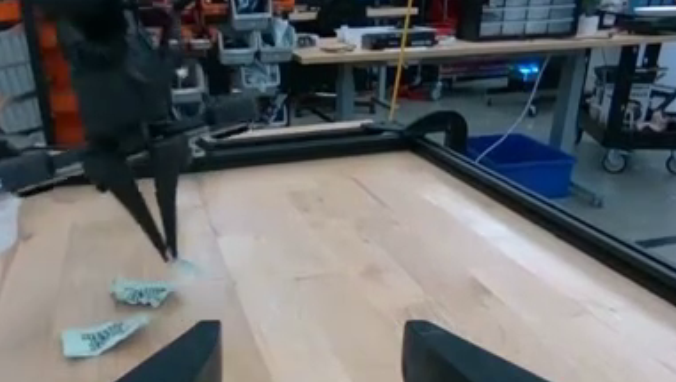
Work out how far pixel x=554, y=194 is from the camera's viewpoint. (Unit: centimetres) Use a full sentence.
Relative to the camera, pixel x=554, y=194 sits at a depth of 283.4 cm.
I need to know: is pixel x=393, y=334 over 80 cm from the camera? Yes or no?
no
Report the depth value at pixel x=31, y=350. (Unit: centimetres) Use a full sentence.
Pixel x=31, y=350 sits 36.0 cm from the camera.
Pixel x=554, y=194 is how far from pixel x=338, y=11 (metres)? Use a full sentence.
A string stretched from pixel x=338, y=11 to pixel x=554, y=194 would measure 1.630 m.
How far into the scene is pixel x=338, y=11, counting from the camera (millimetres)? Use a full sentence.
Pixel x=338, y=11 appears at a camera distance of 3536 mm.
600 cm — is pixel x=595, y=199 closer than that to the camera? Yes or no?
yes
